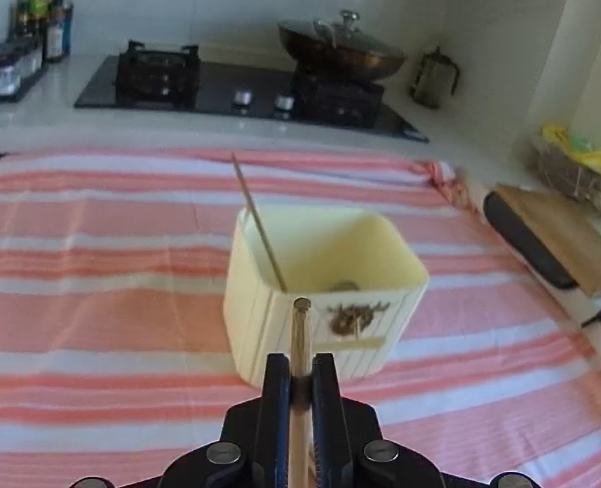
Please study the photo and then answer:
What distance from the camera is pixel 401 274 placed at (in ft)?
1.351

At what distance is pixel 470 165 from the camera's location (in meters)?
0.902

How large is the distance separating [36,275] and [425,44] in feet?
4.287

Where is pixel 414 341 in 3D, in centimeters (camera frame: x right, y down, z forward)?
(13.4, 11.5, 49.0)

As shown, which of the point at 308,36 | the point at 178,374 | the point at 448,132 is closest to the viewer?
the point at 178,374

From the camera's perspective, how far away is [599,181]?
2.839 ft

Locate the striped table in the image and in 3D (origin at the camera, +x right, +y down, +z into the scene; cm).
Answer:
(55, 354), at (-23.2, 10.3, 35.4)

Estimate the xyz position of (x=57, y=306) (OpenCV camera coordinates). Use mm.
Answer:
(-258, 64, 405)

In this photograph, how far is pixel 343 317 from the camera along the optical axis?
1.169 ft

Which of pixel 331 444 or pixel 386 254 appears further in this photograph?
pixel 386 254

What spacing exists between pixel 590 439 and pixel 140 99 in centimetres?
92.8

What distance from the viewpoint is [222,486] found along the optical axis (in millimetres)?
66

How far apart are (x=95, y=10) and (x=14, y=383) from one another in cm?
106.1

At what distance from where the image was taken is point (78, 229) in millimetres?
510

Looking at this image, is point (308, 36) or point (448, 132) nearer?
point (308, 36)

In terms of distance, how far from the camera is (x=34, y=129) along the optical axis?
1.991ft

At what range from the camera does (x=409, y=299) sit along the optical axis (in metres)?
0.371

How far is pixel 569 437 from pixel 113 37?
1.333 meters
